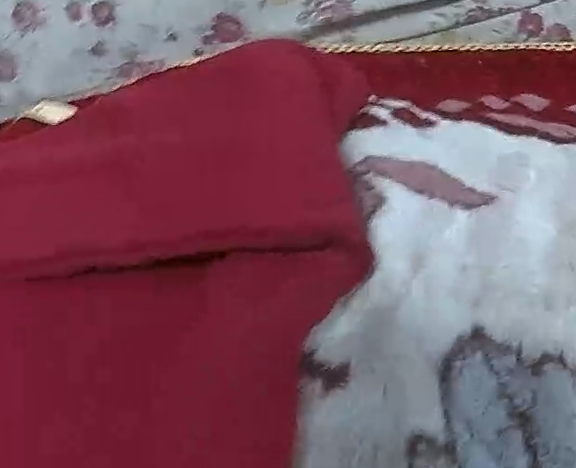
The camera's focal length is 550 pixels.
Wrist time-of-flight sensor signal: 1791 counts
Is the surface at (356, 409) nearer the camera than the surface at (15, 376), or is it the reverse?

surface at (356, 409)

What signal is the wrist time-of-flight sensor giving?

The wrist time-of-flight sensor is giving 1791 counts.

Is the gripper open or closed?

Can't tell, no gripper in view

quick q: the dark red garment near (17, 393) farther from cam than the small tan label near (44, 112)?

no

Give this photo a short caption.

Folded red cloth on patterned bedding

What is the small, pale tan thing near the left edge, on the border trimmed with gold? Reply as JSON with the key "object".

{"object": "fabric label"}

